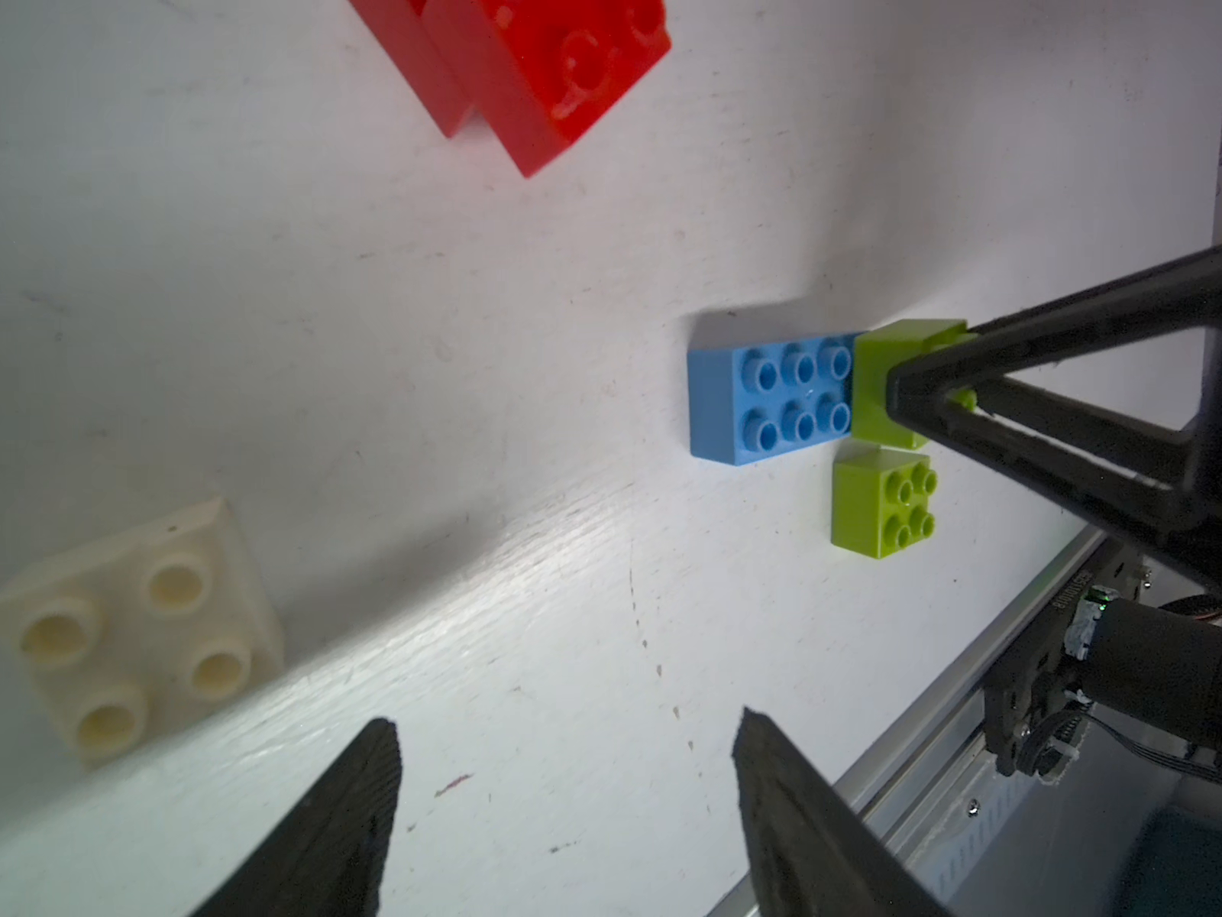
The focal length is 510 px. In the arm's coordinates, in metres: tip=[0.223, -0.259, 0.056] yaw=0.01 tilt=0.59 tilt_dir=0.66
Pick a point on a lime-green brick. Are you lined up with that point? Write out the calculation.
Lime-green brick: pixel (883, 488)
Going straight down, the gripper lands at: (488, 634)
Gap right in the image ≈ 0.144 m
Gap up in the image ≈ 0.027 m
Image right, in the arm's axes = (cos(yaw), sin(yaw)) = (cos(0.01), sin(0.01)) = (1.000, 0.010)
Image up, in the arm's axes = (-sin(yaw), cos(yaw)) = (-0.010, 1.000)
Move = gap right × image right + gap up × image up = 0.144 × (1.000, 0.010) + 0.027 × (-0.010, 1.000) = (0.144, 0.028) m
Target = tip + move = (0.223, -0.259) + (0.144, 0.028) = (0.367, -0.231) m
Length of the move = √(0.144² + 0.028²) = 0.147 m
Lined up (within 0.02 m)? 0.147 ≥ 0.02, so no
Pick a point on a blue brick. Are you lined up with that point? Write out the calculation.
Blue brick: pixel (771, 393)
Going straight down, the gripper lands at: (488, 634)
Gap right in the image ≈ 0.081 m
Gap up in the image ≈ 0.059 m
Image right, in the arm's axes = (cos(yaw), sin(yaw)) = (cos(0.01), sin(0.01)) = (1.000, 0.010)
Image up, in the arm's axes = (-sin(yaw), cos(yaw)) = (-0.010, 1.000)
Move = gap right × image right + gap up × image up = 0.081 × (1.000, 0.010) + 0.059 × (-0.010, 1.000) = (0.080, 0.060) m
Target = tip + move = (0.223, -0.259) + (0.080, 0.060) = (0.303, -0.199) m
Length of the move = √(0.080² + 0.060²) = 0.100 m
Lined up (within 0.02 m)? 0.100 ≥ 0.02, so no
